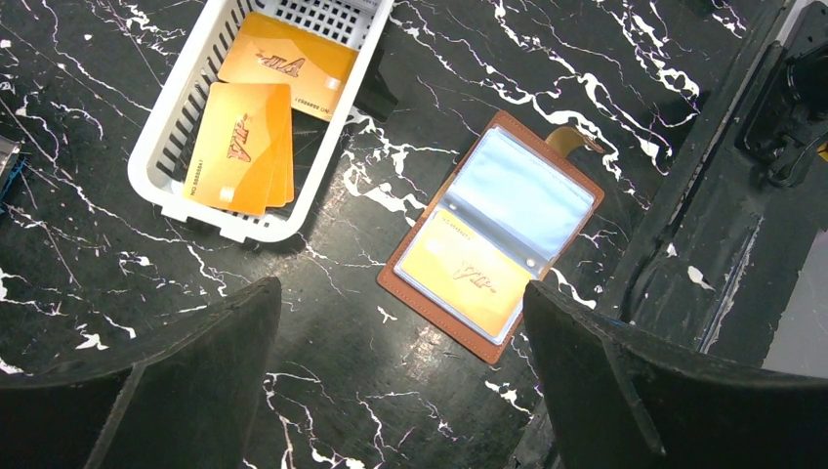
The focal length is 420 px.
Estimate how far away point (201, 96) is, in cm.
28.5
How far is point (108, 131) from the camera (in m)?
0.282
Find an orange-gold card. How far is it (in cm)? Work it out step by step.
Pixel: (239, 149)
Edge pixels: (198, 132), (291, 157)
Span in pixels = √((291 - 198)² + (157 - 132)²) = 96 px
Actual span ≈ 6.4 cm
Distance = focal length × actual span / span in pixels = 420 × 6.4 / 96 = 28.0 cm
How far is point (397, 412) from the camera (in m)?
0.289
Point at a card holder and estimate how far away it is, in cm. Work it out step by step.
Pixel: (513, 205)
Edge pixels: (443, 185), (552, 261)
Span in pixels = √((552 - 443)² + (261 - 185)²) = 133 px
Actual span ≈ 9.9 cm
Distance = focal length × actual span / span in pixels = 420 × 9.9 / 133 = 31.3 cm
